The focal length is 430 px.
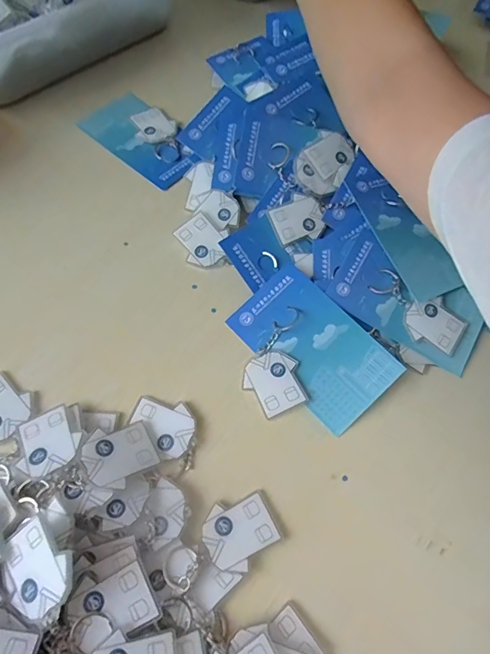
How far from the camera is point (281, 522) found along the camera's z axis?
30.9 centimetres

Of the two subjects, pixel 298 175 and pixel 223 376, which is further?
pixel 298 175

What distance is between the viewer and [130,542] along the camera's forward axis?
0.936 ft

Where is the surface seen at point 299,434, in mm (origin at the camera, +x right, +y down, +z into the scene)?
(42, 84, 337)

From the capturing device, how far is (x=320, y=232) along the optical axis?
0.41m

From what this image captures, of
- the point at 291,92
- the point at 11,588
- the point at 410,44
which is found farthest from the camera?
the point at 291,92

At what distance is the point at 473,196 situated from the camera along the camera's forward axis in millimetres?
234

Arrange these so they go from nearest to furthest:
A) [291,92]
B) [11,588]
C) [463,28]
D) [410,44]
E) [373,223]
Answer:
[11,588], [410,44], [373,223], [291,92], [463,28]

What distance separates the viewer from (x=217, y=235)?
1.338 ft

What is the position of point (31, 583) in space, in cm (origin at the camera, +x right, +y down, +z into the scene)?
(-12.7, 15.2, 25.6)

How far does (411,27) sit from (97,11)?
0.36m

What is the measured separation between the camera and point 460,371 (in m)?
0.36

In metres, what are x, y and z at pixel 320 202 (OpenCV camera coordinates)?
(0.072, -0.119, 0.411)

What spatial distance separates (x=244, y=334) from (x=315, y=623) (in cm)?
21.3

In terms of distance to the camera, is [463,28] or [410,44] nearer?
[410,44]

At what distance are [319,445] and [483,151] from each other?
0.22 m

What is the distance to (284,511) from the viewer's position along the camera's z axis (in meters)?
0.31

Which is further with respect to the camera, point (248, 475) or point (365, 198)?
point (365, 198)

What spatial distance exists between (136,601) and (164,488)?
0.225 feet

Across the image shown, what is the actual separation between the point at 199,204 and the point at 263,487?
0.27m

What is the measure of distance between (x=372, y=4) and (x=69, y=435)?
1.274ft

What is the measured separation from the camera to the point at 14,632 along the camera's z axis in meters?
0.24

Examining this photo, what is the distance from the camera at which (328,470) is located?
1.075 ft
